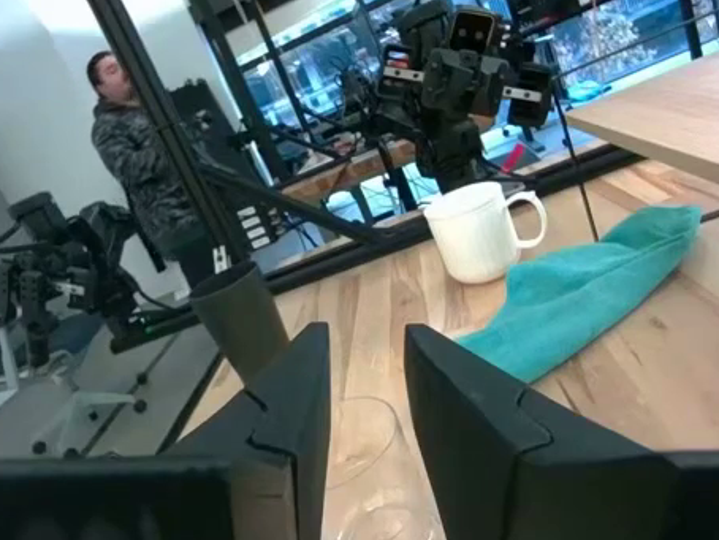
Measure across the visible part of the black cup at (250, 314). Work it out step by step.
True size ≈ 6.8 cm
Edge pixels: (214, 338), (273, 299)
Size in the image = √((273 − 214)² + (338 − 299)²) = 71 px
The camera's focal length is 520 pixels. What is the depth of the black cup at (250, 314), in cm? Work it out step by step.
Distance from the camera = focal length × true size / size in the image = 520 × 6.8 / 71 = 49.8 cm
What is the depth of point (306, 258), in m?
0.864
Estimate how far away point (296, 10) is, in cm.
412.0
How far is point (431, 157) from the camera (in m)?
0.725
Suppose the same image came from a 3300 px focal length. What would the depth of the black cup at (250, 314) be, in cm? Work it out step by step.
Distance from the camera = focal length × true size / size in the image = 3300 × 6.8 / 71 = 316.1 cm
